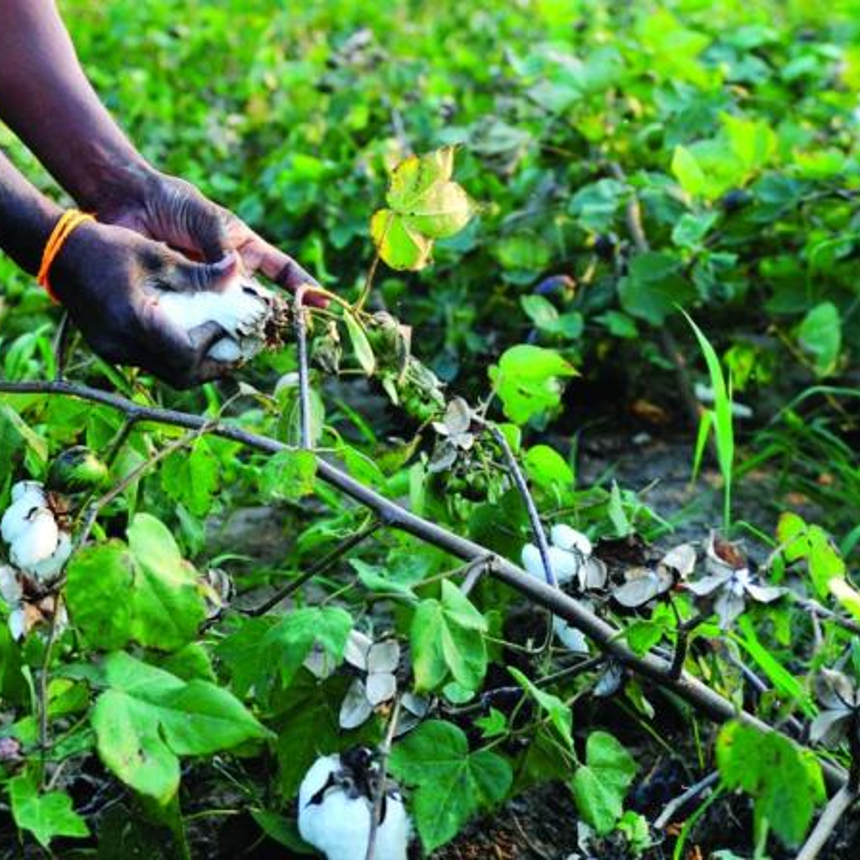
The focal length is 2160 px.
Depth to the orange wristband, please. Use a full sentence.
The distance between the lens and the orange wristband is 125.0 cm.
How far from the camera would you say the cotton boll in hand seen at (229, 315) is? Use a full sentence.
The cotton boll in hand seen at (229, 315) appears at a camera distance of 123.2 cm.
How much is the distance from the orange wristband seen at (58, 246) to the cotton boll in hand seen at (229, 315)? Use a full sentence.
The actual distance between the orange wristband seen at (58, 246) and the cotton boll in hand seen at (229, 315) is close to 11.2 cm.
